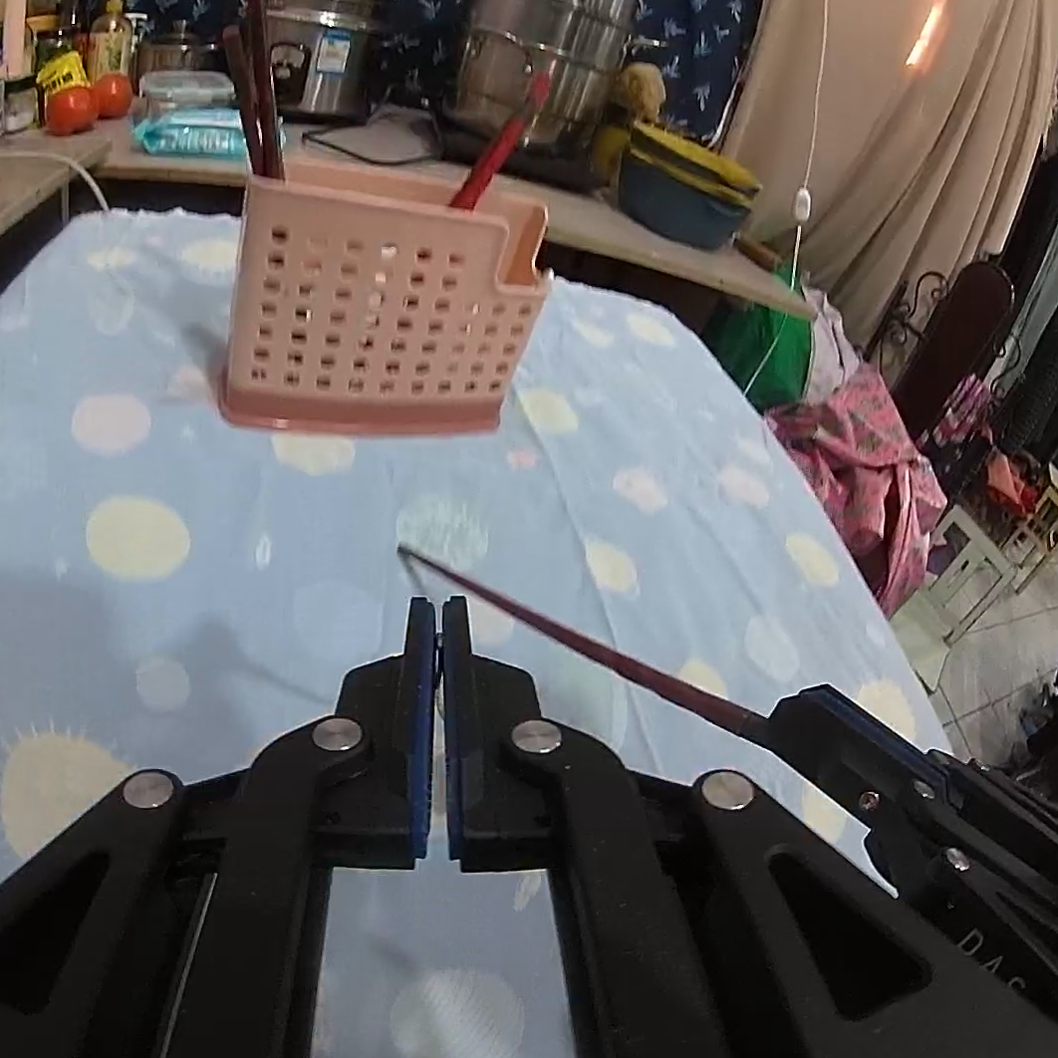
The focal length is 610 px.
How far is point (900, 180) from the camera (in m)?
0.985
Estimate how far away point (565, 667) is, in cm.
28.2
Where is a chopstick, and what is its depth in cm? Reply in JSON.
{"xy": [495, 155], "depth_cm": 33.2}
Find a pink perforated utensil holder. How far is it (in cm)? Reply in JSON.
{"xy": [385, 309], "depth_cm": 32.4}
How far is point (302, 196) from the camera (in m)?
0.270
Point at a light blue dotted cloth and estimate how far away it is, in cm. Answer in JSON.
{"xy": [75, 583], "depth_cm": 24.1}
